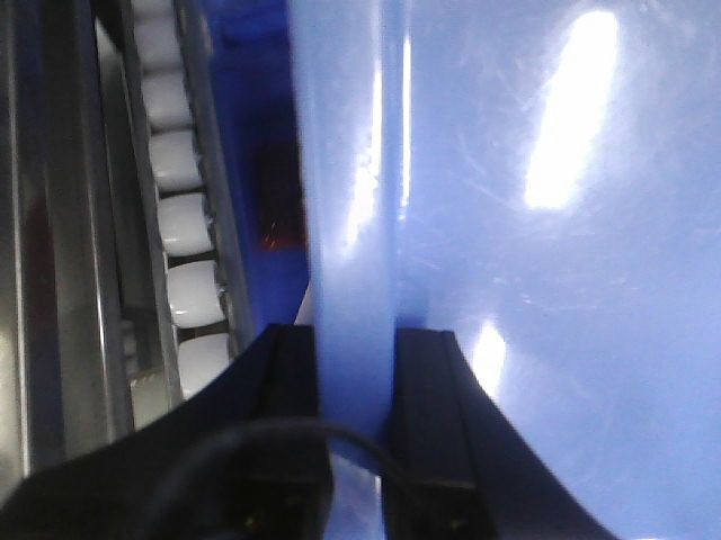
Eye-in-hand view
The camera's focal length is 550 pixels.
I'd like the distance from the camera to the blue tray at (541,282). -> Depth: 15.1cm.
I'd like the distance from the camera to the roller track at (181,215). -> Depth: 28.0cm.
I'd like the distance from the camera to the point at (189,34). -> Depth: 30.4cm.
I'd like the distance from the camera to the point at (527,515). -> Depth: 6.4cm.
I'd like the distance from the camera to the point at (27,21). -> Depth: 29.9cm.
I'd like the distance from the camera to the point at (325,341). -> Depth: 9.6cm.
